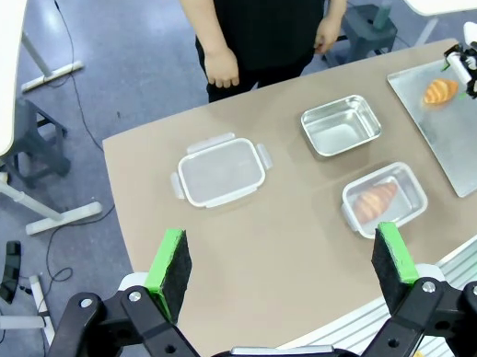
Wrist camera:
> In a vertically flipped version of this photo, is the open steel container seen at (x=342, y=125) on the right or left?
[A] right [B] left
A
> To drag the open steel container seen at (x=342, y=125) away from the centre of the photo, which way should it be pulled, left or right?
[A] left [B] right
B
